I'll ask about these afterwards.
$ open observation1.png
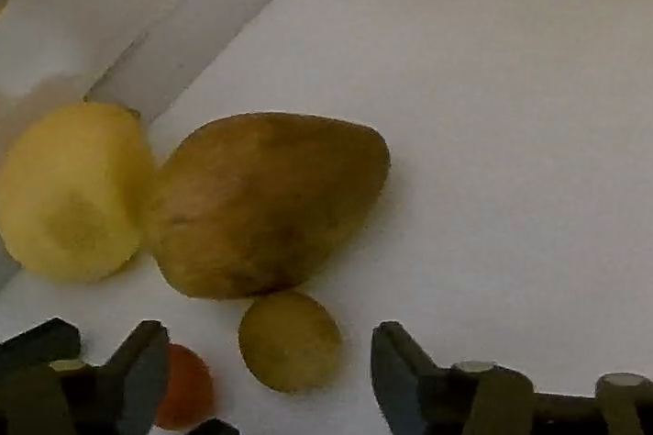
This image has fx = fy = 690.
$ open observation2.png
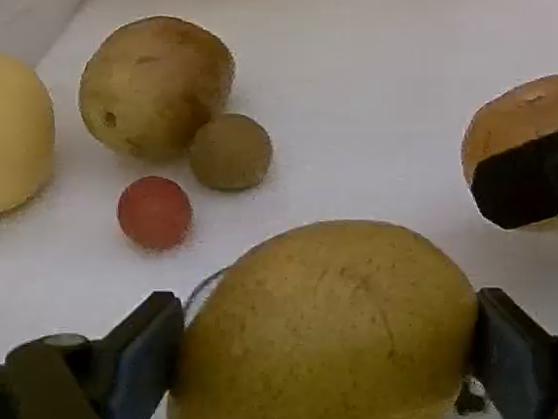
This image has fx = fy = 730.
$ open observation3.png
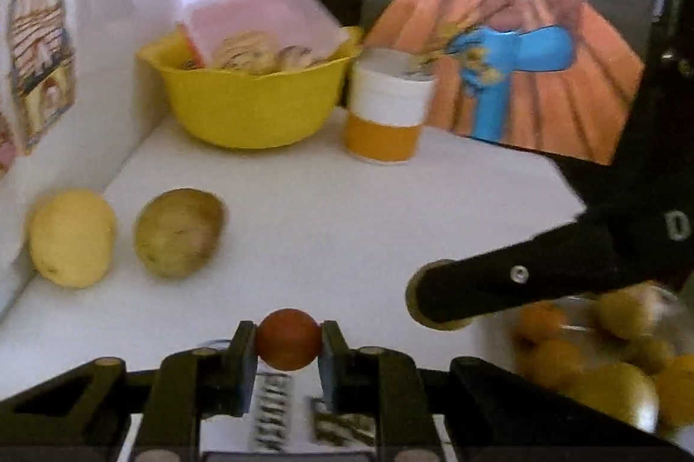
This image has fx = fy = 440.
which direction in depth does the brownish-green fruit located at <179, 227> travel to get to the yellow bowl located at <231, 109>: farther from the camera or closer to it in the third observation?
farther
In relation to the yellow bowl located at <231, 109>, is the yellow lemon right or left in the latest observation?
left
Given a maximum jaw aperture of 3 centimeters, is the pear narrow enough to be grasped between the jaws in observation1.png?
no
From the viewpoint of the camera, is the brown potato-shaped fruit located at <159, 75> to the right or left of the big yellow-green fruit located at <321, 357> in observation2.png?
left
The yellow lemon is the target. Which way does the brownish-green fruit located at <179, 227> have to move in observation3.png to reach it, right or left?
left
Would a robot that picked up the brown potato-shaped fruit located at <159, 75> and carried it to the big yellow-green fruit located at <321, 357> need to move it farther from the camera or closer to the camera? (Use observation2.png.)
closer
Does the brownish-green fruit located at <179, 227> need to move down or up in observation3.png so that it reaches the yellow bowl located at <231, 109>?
up
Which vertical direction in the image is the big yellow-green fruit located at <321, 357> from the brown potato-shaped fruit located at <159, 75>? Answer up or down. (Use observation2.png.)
down
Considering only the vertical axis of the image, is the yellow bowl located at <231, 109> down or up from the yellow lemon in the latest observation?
up
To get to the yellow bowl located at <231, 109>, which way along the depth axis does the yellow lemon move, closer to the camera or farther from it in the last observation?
farther
